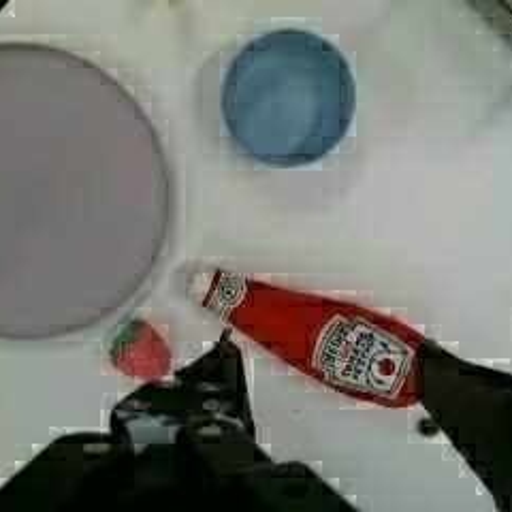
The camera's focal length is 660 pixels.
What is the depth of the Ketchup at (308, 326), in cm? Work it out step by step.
True size ≈ 5.9 cm
Opposite edges: (295, 365), (319, 297)
Size in the image = √((319 - 295)² + (365 - 297)²) = 72 px
Depth = focal length × true size / size in the image = 660 × 5.9 / 72 = 54.1 cm
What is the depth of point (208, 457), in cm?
10.2
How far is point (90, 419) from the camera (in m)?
0.581
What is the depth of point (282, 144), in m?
0.570
